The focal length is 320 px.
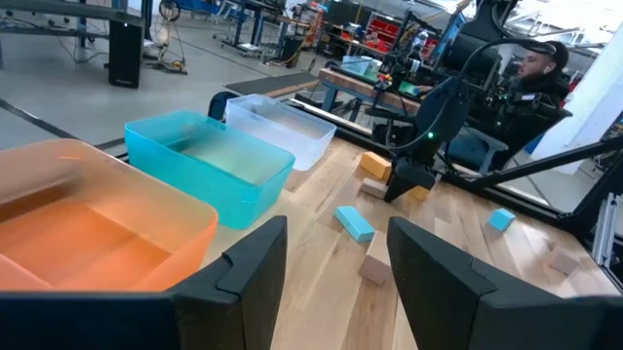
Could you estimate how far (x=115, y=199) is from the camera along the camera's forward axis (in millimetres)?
316

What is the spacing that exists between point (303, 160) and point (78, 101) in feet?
9.24

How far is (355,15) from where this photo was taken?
3.81m

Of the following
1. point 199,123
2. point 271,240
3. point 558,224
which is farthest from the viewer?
point 558,224

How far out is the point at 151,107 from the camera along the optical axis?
9.431 feet

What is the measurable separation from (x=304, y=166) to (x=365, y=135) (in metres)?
0.31

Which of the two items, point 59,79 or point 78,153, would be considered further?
point 59,79

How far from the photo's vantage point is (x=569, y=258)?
1.645ft

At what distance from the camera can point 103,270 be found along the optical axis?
0.27m

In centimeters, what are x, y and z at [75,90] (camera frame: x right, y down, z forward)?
(-205.6, -73.8, 274.8)

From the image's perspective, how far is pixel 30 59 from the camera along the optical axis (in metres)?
3.02

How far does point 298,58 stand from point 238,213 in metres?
4.45

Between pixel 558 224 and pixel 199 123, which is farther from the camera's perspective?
pixel 558 224

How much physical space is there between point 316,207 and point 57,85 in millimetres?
3260

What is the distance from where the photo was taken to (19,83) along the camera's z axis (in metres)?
2.54

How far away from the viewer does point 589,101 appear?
11.403 ft

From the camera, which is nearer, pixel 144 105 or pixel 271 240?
pixel 271 240

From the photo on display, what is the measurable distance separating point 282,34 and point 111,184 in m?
4.59

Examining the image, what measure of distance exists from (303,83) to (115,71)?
7.540 ft

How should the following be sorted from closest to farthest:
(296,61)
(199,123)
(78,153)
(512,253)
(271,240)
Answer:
(271,240)
(78,153)
(199,123)
(512,253)
(296,61)

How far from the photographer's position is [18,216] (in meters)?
0.29

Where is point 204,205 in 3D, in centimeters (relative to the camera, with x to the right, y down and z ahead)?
(-9.4, 2.7, 27.7)

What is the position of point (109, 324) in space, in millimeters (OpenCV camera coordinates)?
(-23, 17, 35)
